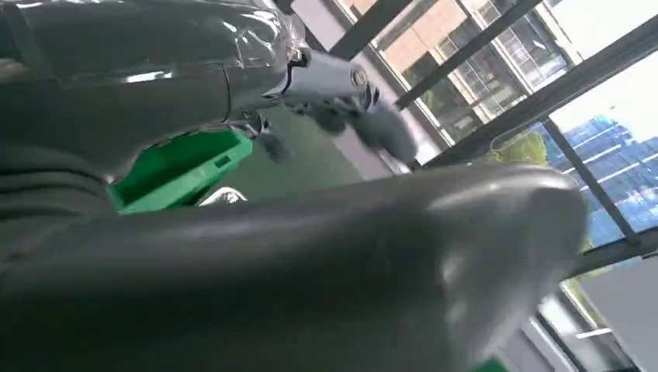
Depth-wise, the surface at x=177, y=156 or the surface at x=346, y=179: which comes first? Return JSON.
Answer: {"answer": "surface at x=177, y=156"}
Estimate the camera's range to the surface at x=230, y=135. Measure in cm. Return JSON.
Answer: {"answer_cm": 36.0}
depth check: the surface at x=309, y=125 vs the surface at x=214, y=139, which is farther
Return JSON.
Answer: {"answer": "surface at x=309, y=125"}
